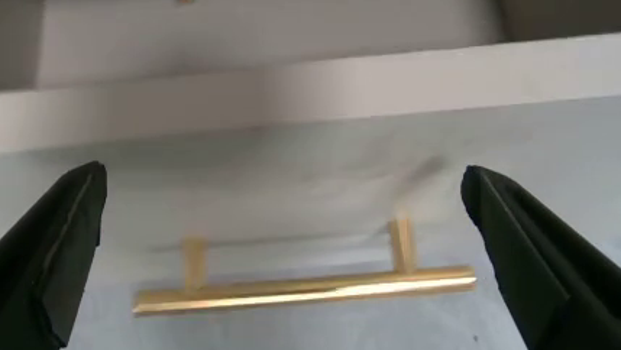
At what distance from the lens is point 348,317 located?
63.1 cm

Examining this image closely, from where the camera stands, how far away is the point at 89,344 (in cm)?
60.8

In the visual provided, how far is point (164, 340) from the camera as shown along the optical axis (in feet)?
2.009

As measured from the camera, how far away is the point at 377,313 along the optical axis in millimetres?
634

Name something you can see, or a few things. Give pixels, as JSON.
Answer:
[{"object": "brass handle", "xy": [307, 289]}]

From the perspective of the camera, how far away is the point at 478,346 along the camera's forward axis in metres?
0.627
